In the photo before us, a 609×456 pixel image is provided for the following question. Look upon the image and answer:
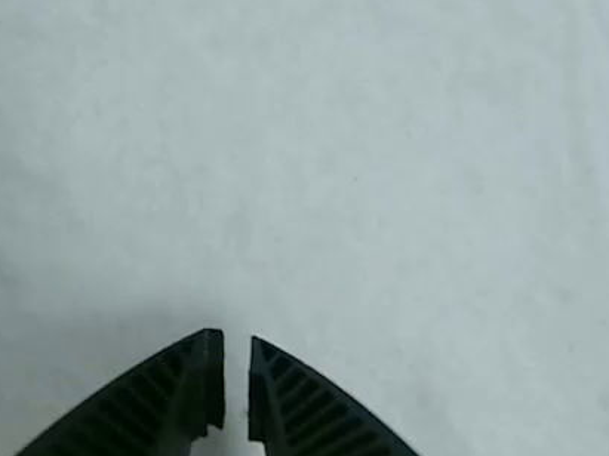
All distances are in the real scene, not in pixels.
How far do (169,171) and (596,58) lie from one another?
9.8 cm

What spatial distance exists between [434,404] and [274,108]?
0.246 ft

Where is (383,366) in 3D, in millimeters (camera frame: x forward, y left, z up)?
(149, -17, -30)

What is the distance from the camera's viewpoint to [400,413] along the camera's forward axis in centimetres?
14.8

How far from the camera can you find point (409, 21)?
0.158 meters

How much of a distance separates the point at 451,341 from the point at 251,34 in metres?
0.083

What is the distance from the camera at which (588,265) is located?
0.151 m

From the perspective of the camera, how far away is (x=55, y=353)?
14.7 cm

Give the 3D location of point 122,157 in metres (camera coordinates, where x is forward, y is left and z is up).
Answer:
(0.153, 0.042, 0.016)

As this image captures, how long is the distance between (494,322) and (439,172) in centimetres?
3.5

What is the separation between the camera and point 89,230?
0.151 meters

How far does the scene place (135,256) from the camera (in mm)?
150

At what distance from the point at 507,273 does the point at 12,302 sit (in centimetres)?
11.1

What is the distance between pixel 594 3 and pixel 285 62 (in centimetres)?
6.9

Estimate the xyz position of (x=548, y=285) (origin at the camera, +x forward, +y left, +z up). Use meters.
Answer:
(0.151, -0.053, -0.012)

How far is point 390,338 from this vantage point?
0.150 m

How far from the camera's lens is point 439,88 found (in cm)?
15.6

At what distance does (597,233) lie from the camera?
0.499 feet
